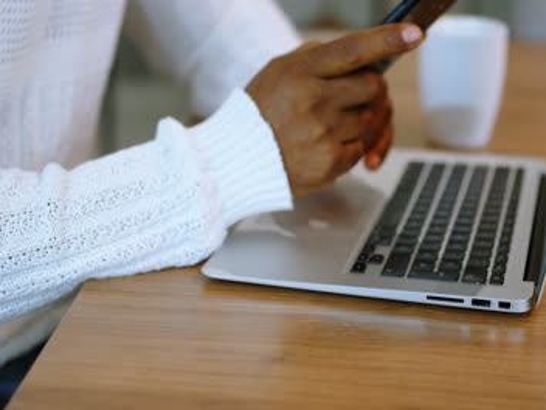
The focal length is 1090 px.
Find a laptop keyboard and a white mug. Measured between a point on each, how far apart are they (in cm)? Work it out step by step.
Laptop keyboard: pixel (445, 225), depth ≈ 82.7 cm
White mug: pixel (463, 78), depth ≈ 103.8 cm
Difference in the image plane ≈ 14.1 cm
Depth difference = 103.8 - 82.7 = 21.1 cm
Total distance = √(difference in the image plane² + depth difference²) = √(14.1² + 21.1²) = 25.4 cm
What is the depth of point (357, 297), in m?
0.74
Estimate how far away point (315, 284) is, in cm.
74.5
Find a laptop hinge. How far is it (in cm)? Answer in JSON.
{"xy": [540, 229], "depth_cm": 82.4}
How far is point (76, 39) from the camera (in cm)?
93.7
